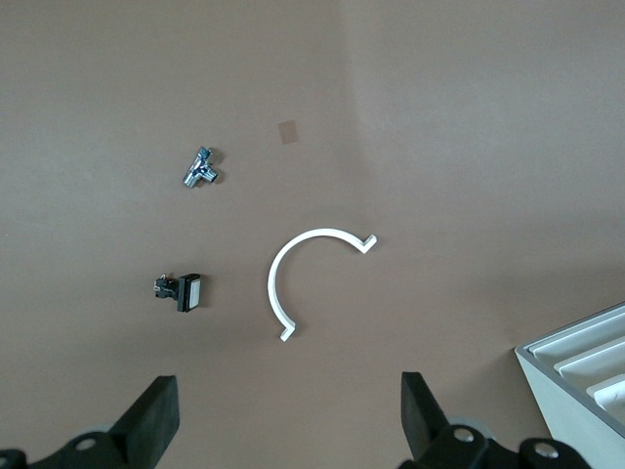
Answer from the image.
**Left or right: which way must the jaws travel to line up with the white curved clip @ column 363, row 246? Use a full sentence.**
To center on the white curved clip @ column 363, row 246, the arm must translate right.

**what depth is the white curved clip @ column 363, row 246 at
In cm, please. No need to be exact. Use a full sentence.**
The white curved clip @ column 363, row 246 lies at roughly 53 cm from the camera.

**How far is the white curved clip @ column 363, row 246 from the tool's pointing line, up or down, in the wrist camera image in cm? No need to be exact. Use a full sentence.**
The up/down move of the end effector in its own frame that lines it up with the white curved clip @ column 363, row 246 is 2 cm up.

